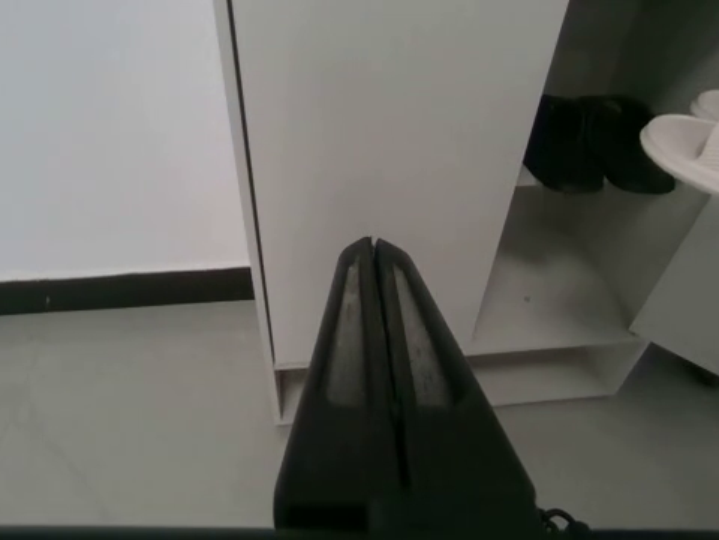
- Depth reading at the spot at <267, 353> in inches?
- 20.2 inches.
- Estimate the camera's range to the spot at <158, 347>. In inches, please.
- 28.3 inches.
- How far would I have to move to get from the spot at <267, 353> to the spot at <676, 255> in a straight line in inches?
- 17.7 inches.
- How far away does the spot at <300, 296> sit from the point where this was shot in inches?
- 18.5 inches.
